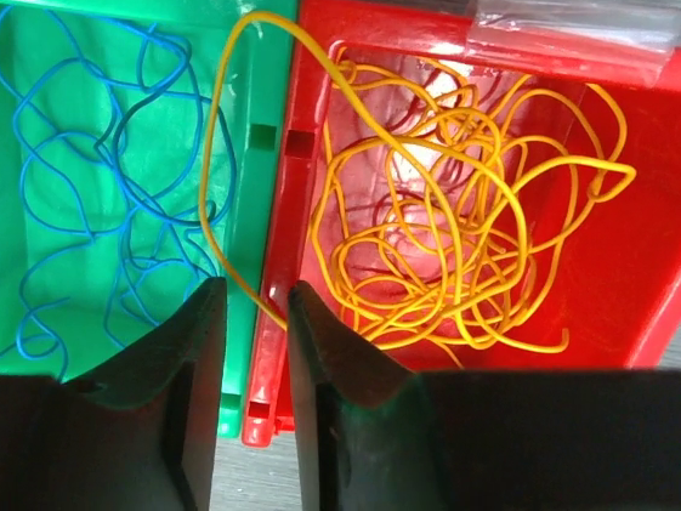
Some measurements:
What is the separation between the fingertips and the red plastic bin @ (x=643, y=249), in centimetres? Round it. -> ~11cm.
